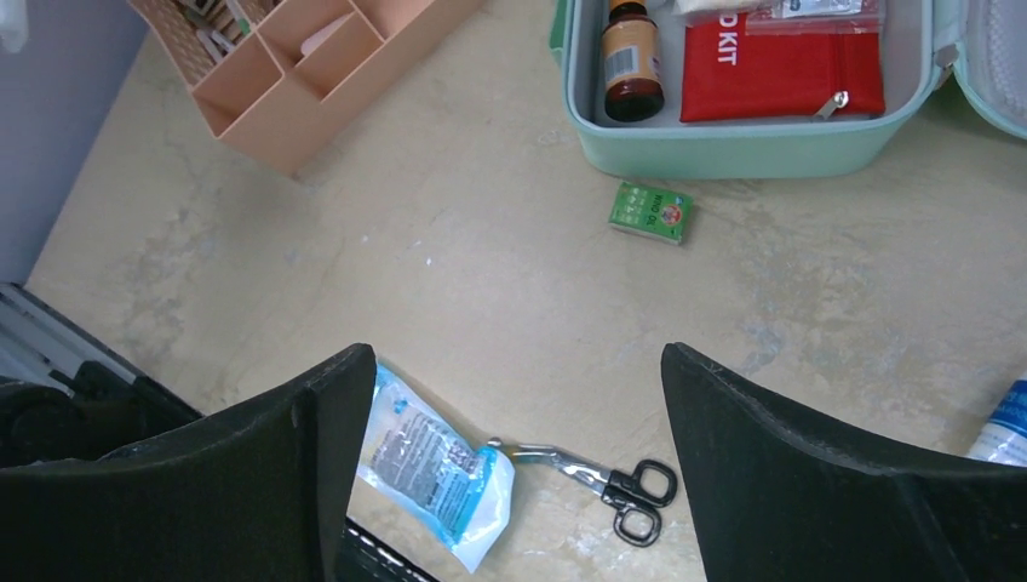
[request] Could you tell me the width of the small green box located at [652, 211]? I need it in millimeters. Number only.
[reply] 36
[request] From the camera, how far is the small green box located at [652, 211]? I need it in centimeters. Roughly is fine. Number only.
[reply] 40
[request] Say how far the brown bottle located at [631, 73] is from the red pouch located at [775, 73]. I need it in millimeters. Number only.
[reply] 103
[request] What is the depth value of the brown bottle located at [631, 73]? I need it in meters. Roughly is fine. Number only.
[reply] 0.38
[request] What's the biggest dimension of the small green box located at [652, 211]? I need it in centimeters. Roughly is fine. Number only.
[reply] 6
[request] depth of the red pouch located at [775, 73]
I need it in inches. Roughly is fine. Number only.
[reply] 15
